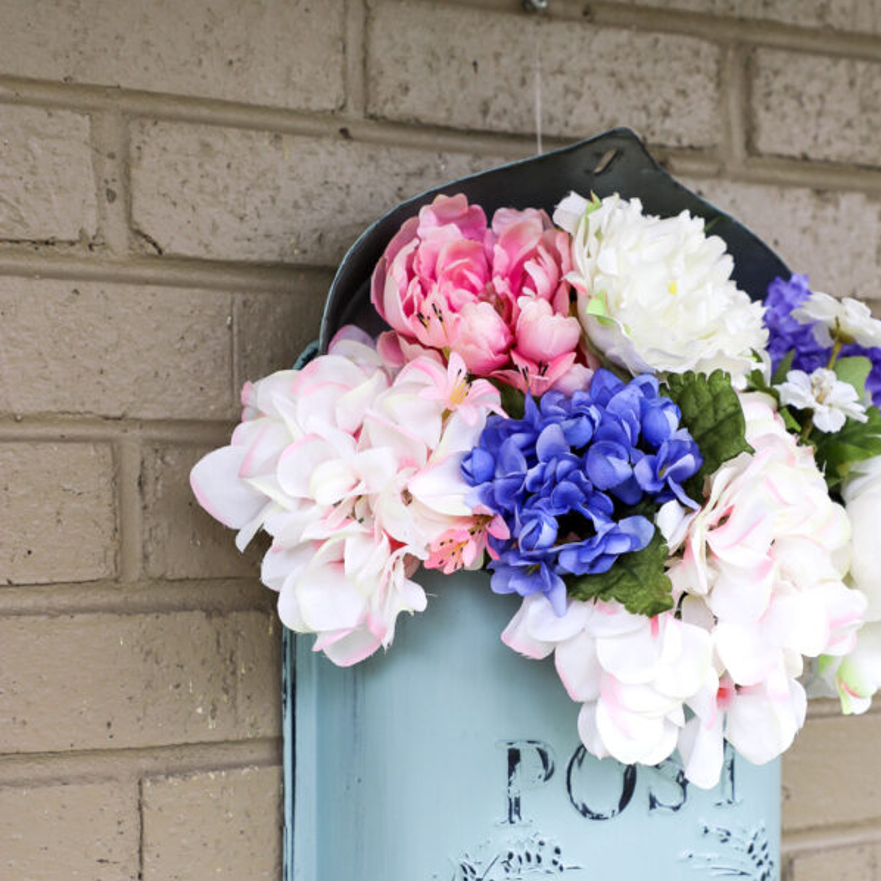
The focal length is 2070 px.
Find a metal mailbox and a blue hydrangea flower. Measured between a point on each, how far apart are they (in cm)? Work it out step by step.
Metal mailbox: pixel (514, 867), depth ≈ 101.5 cm
Blue hydrangea flower: pixel (576, 479), depth ≈ 94.3 cm
Offset in the image plane ≈ 19.0 cm
Depth offset = 101.5 - 94.3 = 7.2 cm
Distance = √(offset in the image plane² + depth offset²) = √(19.0² + 7.2²) = 20.3 cm
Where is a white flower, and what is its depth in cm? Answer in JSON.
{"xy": [762, 591], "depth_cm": 95.1}
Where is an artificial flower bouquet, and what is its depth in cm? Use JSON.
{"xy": [613, 478], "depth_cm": 94.0}
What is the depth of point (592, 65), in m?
1.179
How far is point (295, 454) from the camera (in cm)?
96.2
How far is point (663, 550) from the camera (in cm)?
95.0
